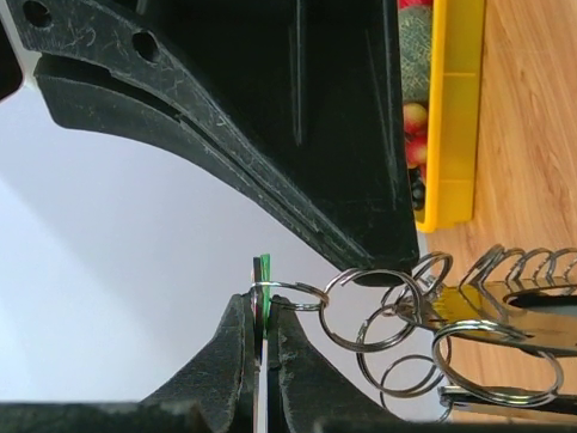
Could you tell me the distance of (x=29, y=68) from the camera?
17.8cm

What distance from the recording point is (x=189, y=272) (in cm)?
80.3

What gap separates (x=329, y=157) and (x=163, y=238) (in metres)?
0.737

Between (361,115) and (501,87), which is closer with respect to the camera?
(361,115)

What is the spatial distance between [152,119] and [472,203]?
1.826 ft

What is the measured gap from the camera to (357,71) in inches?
5.34

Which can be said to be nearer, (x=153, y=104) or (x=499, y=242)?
(x=153, y=104)

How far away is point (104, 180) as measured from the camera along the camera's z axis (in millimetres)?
871

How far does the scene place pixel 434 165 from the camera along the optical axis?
0.619 metres

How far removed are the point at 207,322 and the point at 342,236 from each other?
0.687 m

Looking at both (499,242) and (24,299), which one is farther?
(24,299)

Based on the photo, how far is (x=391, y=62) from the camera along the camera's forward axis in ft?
0.444

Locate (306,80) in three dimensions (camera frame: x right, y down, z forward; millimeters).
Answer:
(4, -34, 132)

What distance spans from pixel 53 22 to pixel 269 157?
68mm

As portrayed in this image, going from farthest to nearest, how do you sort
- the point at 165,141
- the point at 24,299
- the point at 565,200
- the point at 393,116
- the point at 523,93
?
the point at 24,299, the point at 523,93, the point at 565,200, the point at 165,141, the point at 393,116

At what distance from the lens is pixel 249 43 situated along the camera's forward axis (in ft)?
0.453

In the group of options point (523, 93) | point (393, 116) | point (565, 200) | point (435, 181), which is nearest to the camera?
point (393, 116)

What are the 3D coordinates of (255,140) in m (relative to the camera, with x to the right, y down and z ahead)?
(-0.008, -0.018, 0.123)

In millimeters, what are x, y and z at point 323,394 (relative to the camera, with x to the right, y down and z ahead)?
(6, 29, 83)

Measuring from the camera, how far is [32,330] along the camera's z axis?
2.460 ft

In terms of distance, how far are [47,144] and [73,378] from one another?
1.368 feet

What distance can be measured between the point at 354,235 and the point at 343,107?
0.035 m

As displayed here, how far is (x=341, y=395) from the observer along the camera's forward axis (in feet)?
0.270
